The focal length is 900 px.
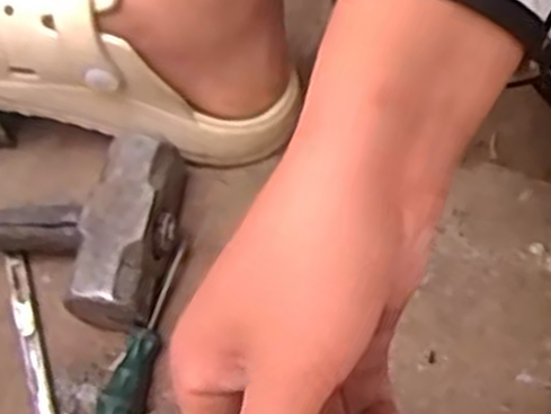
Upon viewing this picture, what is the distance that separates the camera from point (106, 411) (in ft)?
1.526

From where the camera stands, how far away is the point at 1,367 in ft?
1.661

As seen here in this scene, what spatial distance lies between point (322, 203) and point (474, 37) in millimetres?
71

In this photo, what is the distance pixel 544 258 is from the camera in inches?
19.64

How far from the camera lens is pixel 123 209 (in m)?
0.501

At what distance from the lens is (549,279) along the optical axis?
492 millimetres

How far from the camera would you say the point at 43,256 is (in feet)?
1.758

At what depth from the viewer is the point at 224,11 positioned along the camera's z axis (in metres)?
0.493

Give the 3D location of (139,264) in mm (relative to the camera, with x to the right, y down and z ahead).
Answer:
(-72, 32, 491)

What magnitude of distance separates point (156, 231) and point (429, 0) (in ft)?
0.902

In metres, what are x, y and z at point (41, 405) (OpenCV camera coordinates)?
(-0.123, 0.106, 0.485)

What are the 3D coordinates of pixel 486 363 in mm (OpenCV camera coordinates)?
(113, 83, 466)

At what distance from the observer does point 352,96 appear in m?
0.262

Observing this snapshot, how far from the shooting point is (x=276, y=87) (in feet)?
1.763
